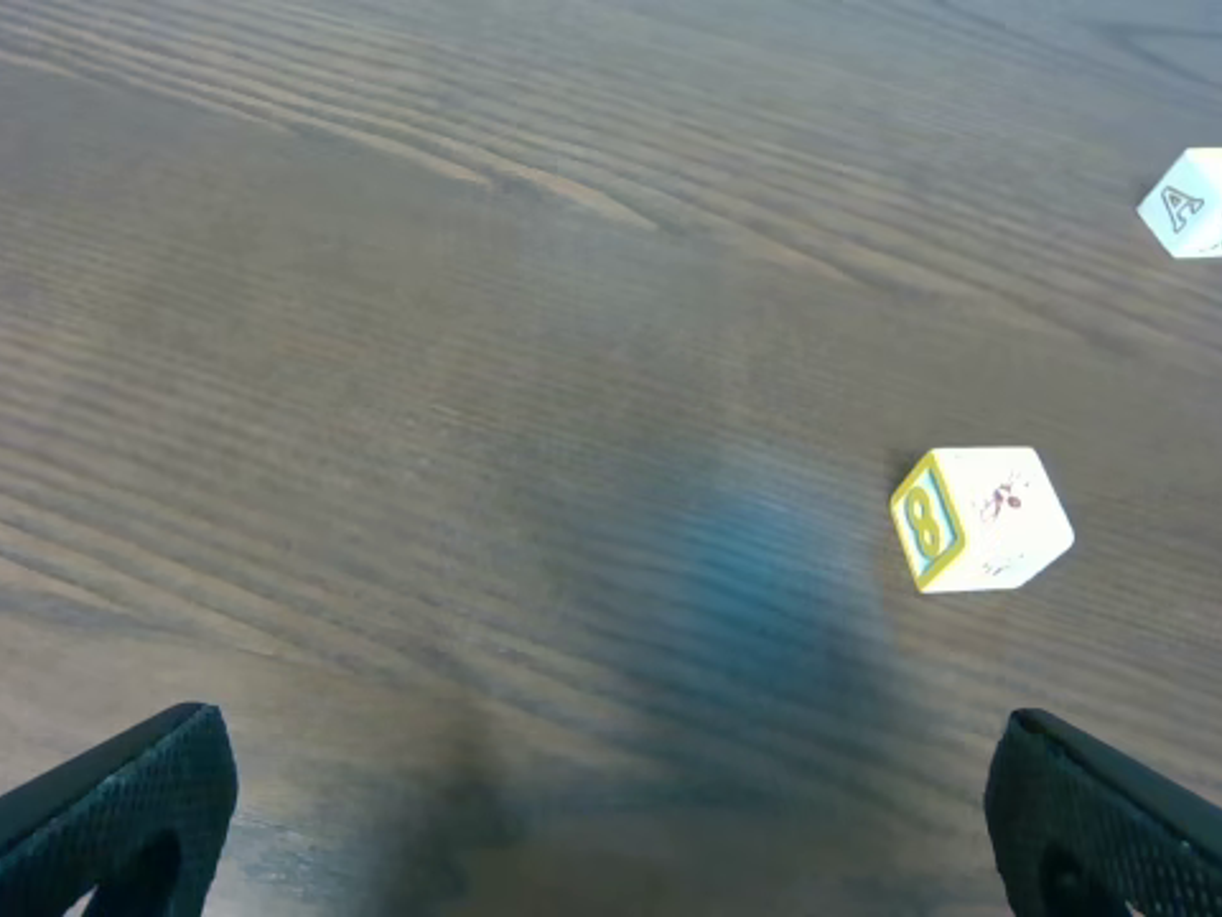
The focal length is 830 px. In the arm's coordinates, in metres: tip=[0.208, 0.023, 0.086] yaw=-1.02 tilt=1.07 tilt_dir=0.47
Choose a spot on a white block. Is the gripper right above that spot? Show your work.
White block: at (1213, 202)
Going straight down, the gripper lands at: (533, 879)
Error right in the image ≈ 0.243 m
Error up in the image ≈ 0.232 m
Image right, in the arm's axes = (cos(yaw), sin(yaw)) = (cos(-1.02), sin(-1.02)) = (0.523, -0.852)
Image up, in the arm's axes = (-sin(yaw), cos(yaw)) = (0.852, 0.523)
Move = error right · image right + error up · image up = 0.243 · (0.523, -0.852) + 0.232 · (0.852, 0.523) = (0.325, -0.086) m
New position = tip + move = (0.208, 0.023) + (0.325, -0.086) = (0.533, -0.063) m
Length of the move = √(0.325² + (-0.086)²) = 0.336 m
Lined up (within 0.02 m)? 0.336 ≥ 0.02, so no
